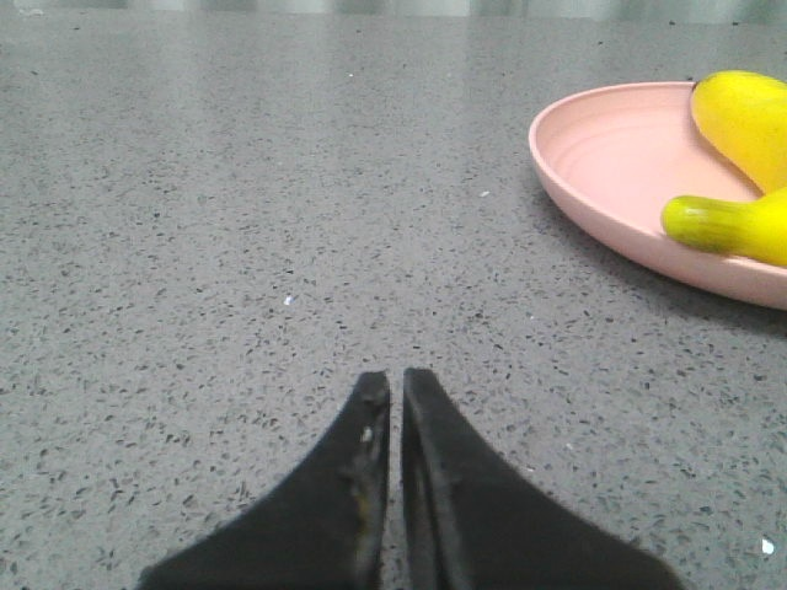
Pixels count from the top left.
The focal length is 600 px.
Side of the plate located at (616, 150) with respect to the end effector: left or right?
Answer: Easy: right.
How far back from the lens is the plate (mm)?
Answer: 324 mm.
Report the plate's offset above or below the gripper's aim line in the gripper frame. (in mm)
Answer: Just 18 mm up.
